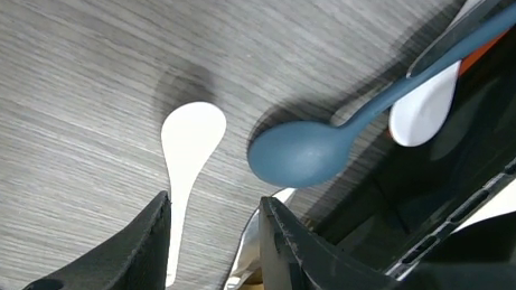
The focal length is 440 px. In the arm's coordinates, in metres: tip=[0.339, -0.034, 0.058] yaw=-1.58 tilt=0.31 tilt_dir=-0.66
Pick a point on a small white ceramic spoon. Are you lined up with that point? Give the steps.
Small white ceramic spoon: at (194, 130)
Spot straight below the gripper: (201, 142)
Gap right in the image: about -0.003 m
Gap up in the image: about 0.006 m
Image right, in the arm's axes = (cos(yaw), sin(yaw)) = (cos(-1.58), sin(-1.58)) = (-0.009, -1.000)
Image up, in the arm's axes = (-sin(yaw), cos(yaw)) = (1.000, -0.009)
Move = gap right * image right + gap up * image up = -0.003 * (-0.009, -1.000) + 0.006 * (1.000, -0.009) = (0.006, 0.003) m
New position = tip + move = (0.339, -0.034) + (0.006, 0.003) = (0.345, -0.031) m
Length of the move = sqrt(0.006^2 + 0.003^2) = 0.007 m
Lined up (within 0.02 m)? 0.007 < 0.02, so yes
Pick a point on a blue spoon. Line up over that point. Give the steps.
Blue spoon: at (300, 152)
Spot straight below the gripper: (201, 142)
Gap right in the image: about 0.041 m
Gap up in the image: about -0.010 m
Image right, in the arm's axes = (cos(yaw), sin(yaw)) = (cos(-1.58), sin(-1.58)) = (-0.009, -1.000)
Image up, in the arm's axes = (-sin(yaw), cos(yaw)) = (1.000, -0.009)
Move = gap right * image right + gap up * image up = 0.041 * (-0.009, -1.000) + (-0.010) * (1.000, -0.009) = (-0.010, -0.041) m
New position = tip + move = (0.339, -0.034) + (-0.010, -0.041) = (0.329, -0.075) m
Length of the move = sqrt((-0.010)^2 + (-0.041)^2) = 0.042 m
Already lined up (within 0.02 m)? 0.042 >= 0.02, so no
